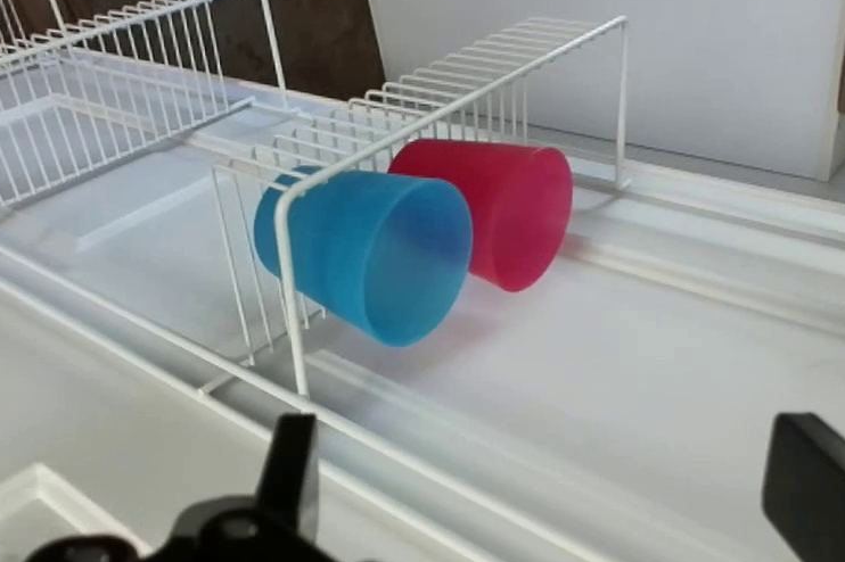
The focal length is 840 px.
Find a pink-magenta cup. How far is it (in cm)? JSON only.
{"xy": [502, 207], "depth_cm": 39.9}
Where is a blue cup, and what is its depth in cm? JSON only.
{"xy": [367, 253], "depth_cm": 36.4}
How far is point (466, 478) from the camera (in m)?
0.368
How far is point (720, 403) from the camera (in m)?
0.389
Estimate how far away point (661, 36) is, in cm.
107.0
